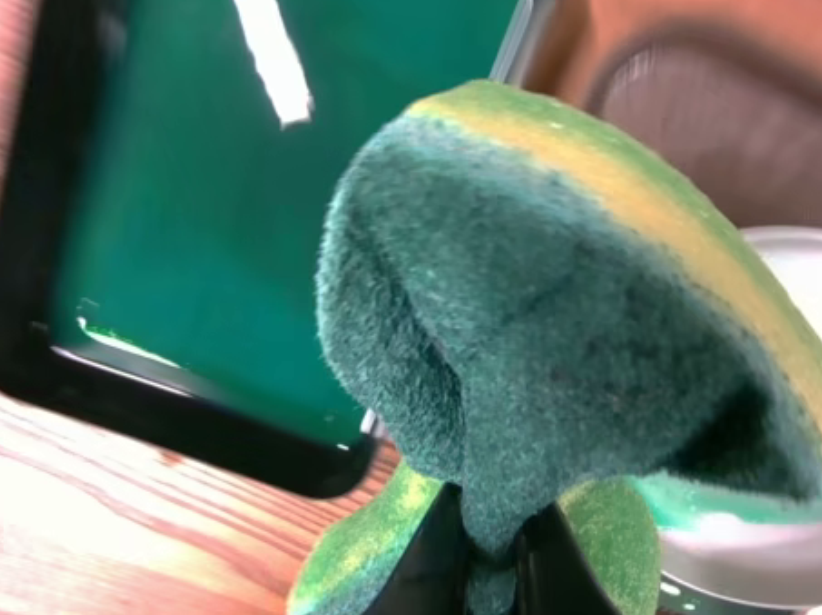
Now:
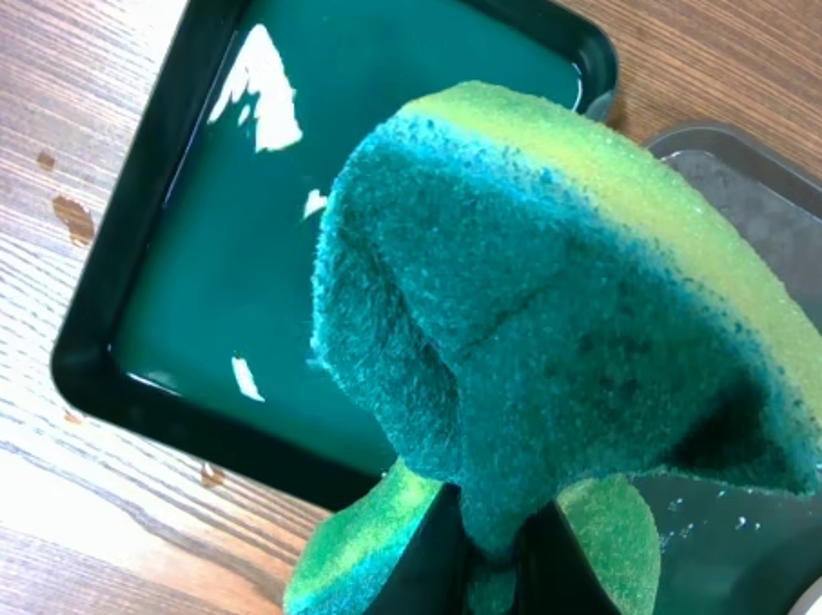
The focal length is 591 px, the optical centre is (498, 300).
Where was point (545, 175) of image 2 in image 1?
moved
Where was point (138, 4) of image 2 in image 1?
out of view
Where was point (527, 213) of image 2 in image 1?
moved
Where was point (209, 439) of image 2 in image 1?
[153, 418]
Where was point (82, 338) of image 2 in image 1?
[5, 317]
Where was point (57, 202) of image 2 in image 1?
out of view
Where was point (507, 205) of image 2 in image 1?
moved
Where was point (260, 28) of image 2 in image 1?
out of view
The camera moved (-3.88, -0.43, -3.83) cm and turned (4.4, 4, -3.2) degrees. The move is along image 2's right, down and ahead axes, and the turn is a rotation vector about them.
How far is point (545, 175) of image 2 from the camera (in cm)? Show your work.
Same point in image 1: it moved, so can't triangulate
Depth ≈ 6.1 cm
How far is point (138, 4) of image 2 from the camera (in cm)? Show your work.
Same point in image 1: out of view, so can't triangulate
Depth ≈ 28.8 cm
